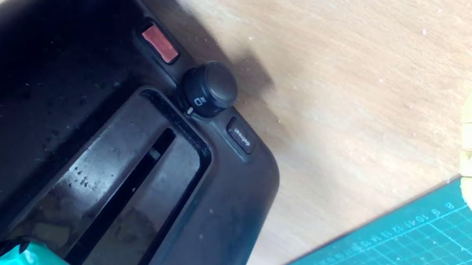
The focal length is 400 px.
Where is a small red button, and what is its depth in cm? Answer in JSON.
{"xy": [160, 44], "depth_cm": 27.9}
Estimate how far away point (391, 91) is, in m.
0.294
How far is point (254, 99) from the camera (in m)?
0.353
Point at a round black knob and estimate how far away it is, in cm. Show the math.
Pixel: (210, 88)
Edges: (186, 101), (232, 75)
Span in the image = sqrt((232 - 186)^2 + (101 - 75)^2) = 53 px
True span ≈ 3.8 cm
Depth = focal length * true span / span in the image = 400 * 3.8 / 53 = 28.7 cm
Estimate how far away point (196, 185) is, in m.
0.270
